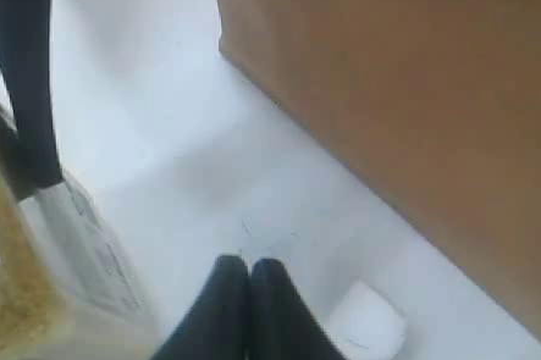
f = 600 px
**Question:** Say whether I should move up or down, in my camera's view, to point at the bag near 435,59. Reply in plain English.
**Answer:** Per the wrist feed, pointing the jaws at the bag near 435,59 needs a move up.

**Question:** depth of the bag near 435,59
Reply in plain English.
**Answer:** The bag near 435,59 is at a depth of 14.8cm.

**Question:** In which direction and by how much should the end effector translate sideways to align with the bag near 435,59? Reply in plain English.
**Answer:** Lining my fingers up with the bag near 435,59 takes a sideways move of 4.6cm right.

